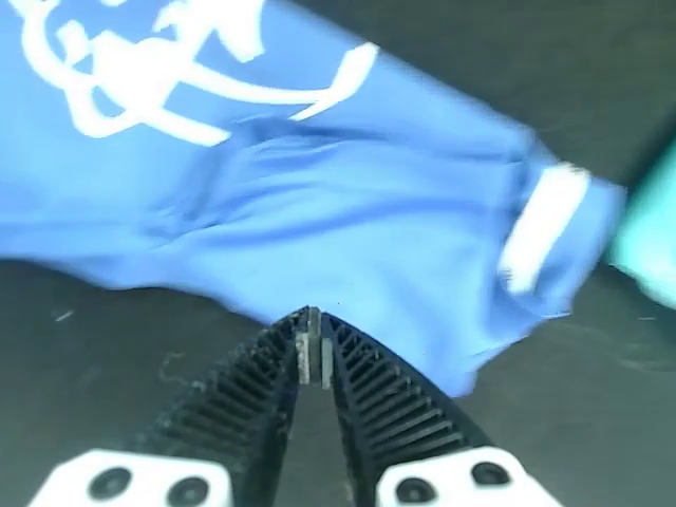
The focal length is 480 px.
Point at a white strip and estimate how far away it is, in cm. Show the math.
Pixel: (539, 226)
Opposite edges: (520, 216), (558, 236)
Apparent span = √((558 − 520)² + (236 − 216)²) = 43 px
Real span ≈ 1.9 cm
Distance from the camera = focal length × real span / apparent span = 480 × 1.9 / 43 = 21.2 cm
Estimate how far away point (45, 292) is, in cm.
22.3
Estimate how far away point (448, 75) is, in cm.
18.6
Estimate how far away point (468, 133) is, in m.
0.185
